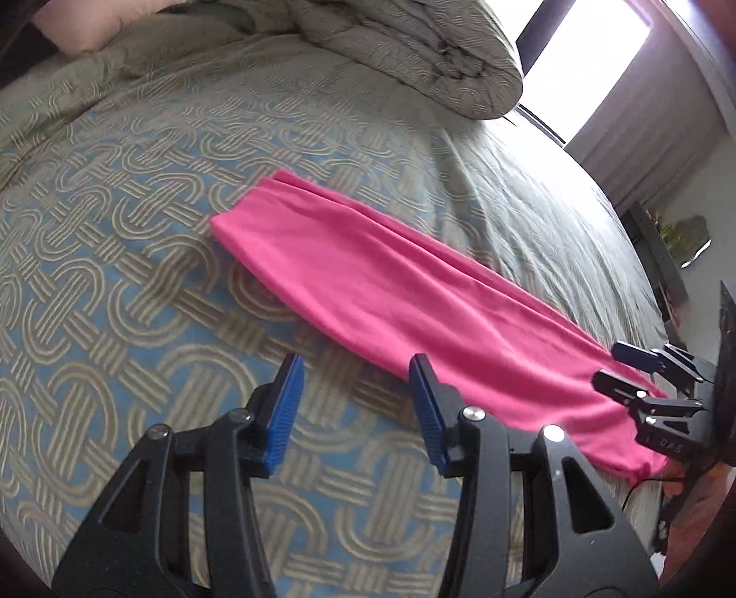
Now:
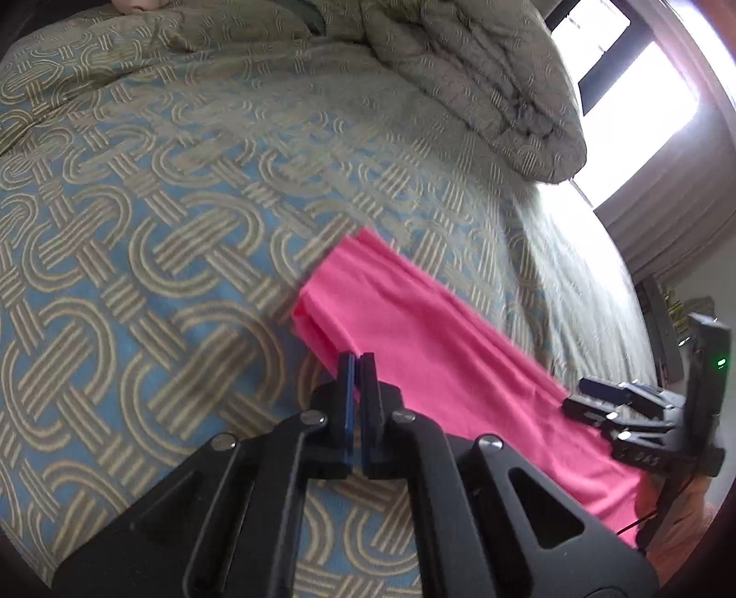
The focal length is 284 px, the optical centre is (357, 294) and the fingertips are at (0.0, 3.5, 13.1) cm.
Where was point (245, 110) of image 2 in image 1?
[187, 111]
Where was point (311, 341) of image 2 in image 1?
[230, 248]
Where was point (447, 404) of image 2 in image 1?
[360, 285]
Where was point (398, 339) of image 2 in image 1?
[309, 237]
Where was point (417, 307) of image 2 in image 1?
[325, 215]
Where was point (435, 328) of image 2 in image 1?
[341, 228]
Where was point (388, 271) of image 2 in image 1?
[297, 194]
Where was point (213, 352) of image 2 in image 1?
[169, 265]
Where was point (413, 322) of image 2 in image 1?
[323, 226]
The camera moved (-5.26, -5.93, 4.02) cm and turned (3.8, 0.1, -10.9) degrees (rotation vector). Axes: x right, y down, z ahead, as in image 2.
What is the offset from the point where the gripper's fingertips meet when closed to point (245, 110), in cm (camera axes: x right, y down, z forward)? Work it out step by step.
Match in image 1: (187, 111)
Lens distortion: too large to triangulate
Estimated depth ≈ 21.7 cm
Right of the camera ≈ -10.9 cm
Down from the camera ≈ -17.9 cm
From the fingertips = (right, down, depth) − fingertips = (-10.9, -17.9, 21.7) − (0.0, 3.5, 13.1) = (-10.9, -21.4, 8.6) cm
Is that point where the fingertips would close? no
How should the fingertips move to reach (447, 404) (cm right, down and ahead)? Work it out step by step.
Match in image 1: (360, 285)
Lens distortion: too large to triangulate
Estimated depth ≈ 15.4 cm
Right of the camera ≈ 5.4 cm
Down from the camera ≈ 6.6 cm
From the fingertips = (right, down, depth) − fingertips = (5.4, 6.6, 15.4) − (0.0, 3.5, 13.1) = (5.4, 3.1, 2.3) cm
Is that point where the fingertips would close? no
